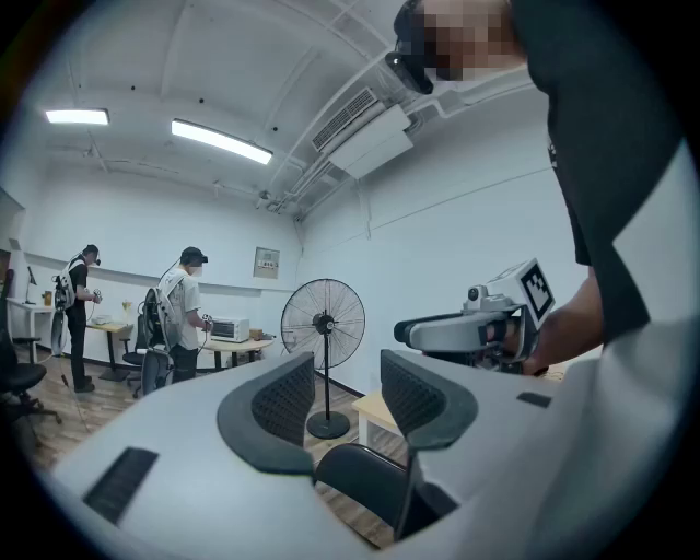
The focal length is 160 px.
**Question:** Quick check: how far is the point at (x=459, y=152) from the standing fan at (x=323, y=328) in feet? Round it. Format: JSON
**Answer:** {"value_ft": 7}

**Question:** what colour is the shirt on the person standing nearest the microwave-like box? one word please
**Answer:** white

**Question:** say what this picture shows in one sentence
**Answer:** a fisheye view past two dark gripper jaws of a room with white walls, where people wearing headsets stand near tables and a big fan on a stand.

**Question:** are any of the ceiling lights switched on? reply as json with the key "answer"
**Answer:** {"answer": "yes"}

**Question:** Compute the depth of the standing fan at (x=323, y=328) in camera coordinates. (in feet) Round it. Format: JSON
**Answer:** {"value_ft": 5}

